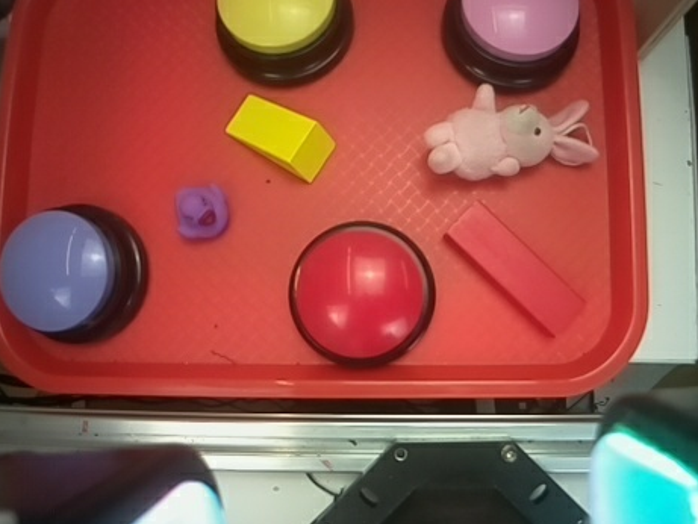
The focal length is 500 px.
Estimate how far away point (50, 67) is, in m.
0.32
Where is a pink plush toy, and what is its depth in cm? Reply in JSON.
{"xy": [498, 137], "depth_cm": 30.1}
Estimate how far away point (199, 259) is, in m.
0.31
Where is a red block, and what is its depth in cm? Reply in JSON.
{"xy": [517, 270], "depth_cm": 30.4}
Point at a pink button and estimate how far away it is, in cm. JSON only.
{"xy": [517, 11], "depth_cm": 28.8}
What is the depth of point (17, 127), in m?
0.31
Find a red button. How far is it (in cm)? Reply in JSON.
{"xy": [361, 291], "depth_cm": 27.9}
